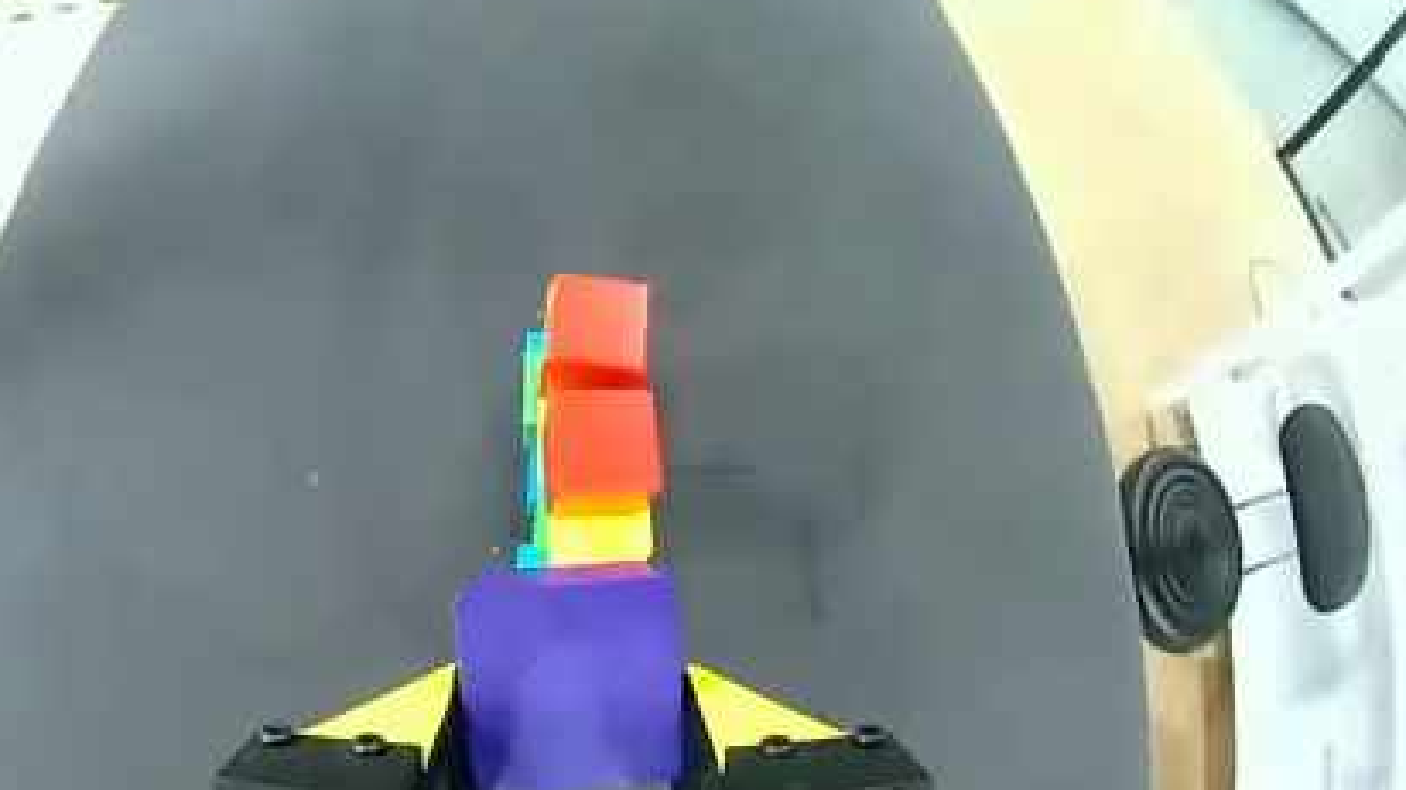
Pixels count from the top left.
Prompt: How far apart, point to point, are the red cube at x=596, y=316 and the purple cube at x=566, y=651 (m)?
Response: 0.127 metres

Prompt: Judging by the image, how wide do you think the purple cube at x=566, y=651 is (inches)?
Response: 1.3 inches

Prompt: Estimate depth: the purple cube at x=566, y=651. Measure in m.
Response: 0.103 metres

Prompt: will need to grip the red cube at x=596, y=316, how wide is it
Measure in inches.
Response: 1.1 inches

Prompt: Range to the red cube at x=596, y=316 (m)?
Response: 0.213 metres

